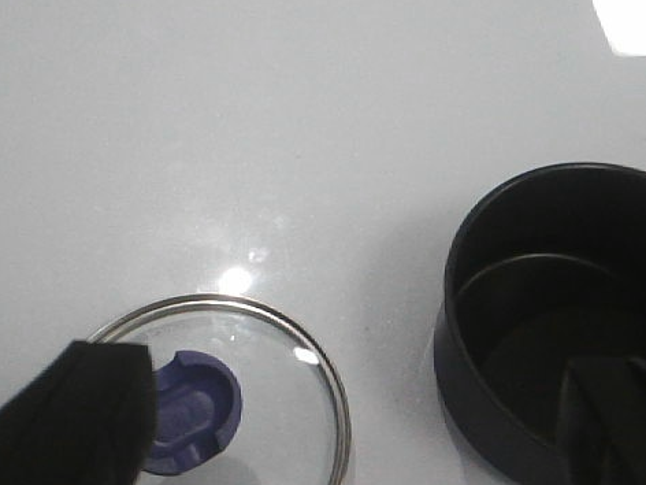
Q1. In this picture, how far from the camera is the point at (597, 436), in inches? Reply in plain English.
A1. Its depth is about 3.5 inches.

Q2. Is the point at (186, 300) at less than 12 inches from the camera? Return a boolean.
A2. false

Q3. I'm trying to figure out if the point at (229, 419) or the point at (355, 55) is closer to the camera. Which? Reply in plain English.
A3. It's the point at (229, 419).

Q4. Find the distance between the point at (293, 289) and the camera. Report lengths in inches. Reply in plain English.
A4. The camera is 16.7 inches from the point at (293, 289).

